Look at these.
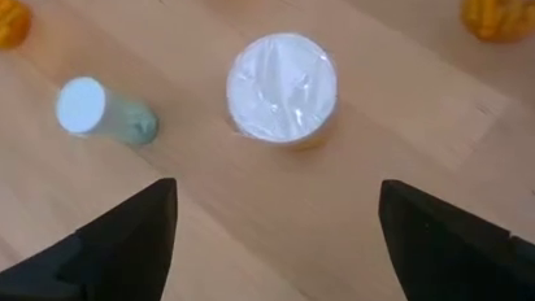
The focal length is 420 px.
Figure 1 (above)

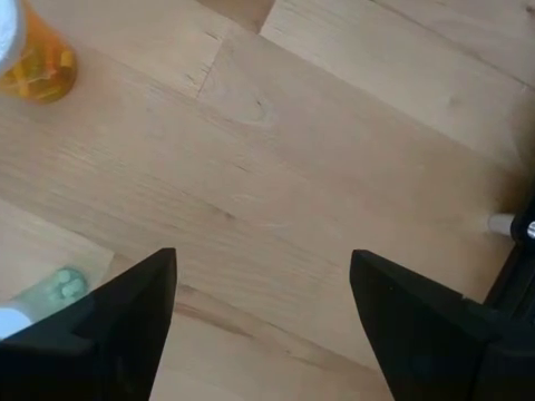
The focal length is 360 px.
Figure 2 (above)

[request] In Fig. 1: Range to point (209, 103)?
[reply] 9.6 inches
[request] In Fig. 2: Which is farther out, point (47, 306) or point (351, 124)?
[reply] Point (351, 124)
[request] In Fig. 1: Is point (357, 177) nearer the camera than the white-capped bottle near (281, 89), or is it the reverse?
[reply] The white-capped bottle near (281, 89)
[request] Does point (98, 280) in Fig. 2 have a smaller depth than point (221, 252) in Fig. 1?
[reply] Yep
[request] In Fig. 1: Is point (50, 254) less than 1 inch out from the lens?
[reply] Nope
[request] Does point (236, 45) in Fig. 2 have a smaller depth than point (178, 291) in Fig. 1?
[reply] Yep
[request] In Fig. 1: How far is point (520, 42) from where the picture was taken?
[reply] 8.5 inches
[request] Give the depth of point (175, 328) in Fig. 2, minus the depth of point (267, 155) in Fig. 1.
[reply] -1.2 inches
